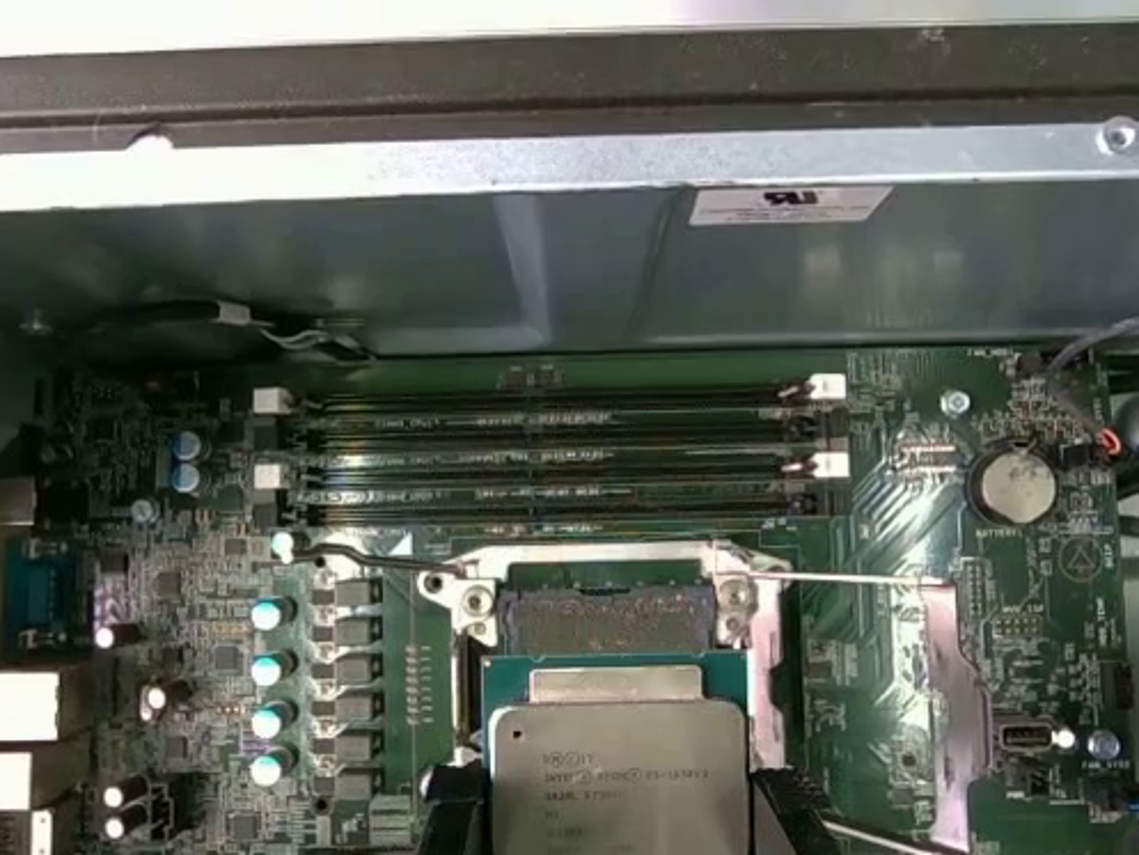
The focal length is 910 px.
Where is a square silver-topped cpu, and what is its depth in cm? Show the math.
Pixel: (619, 794)
Edges: (493, 821), (747, 814)
Span in pixels = √((747 - 493)² + (821 - 814)²) = 254 px
True span ≈ 4.0 cm
Depth = focal length × true span / span in pixels = 910 × 4.0 / 254 = 14.3 cm
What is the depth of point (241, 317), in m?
0.22
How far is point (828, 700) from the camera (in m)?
0.25
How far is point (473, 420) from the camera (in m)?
0.25
